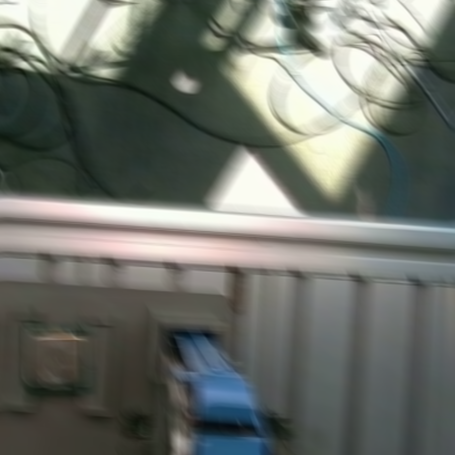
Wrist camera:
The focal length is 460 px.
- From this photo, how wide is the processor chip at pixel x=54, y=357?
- approximately 3.3cm
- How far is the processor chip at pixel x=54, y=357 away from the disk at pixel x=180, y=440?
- approximately 15.2cm
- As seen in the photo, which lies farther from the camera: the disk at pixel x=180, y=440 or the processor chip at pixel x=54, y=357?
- the processor chip
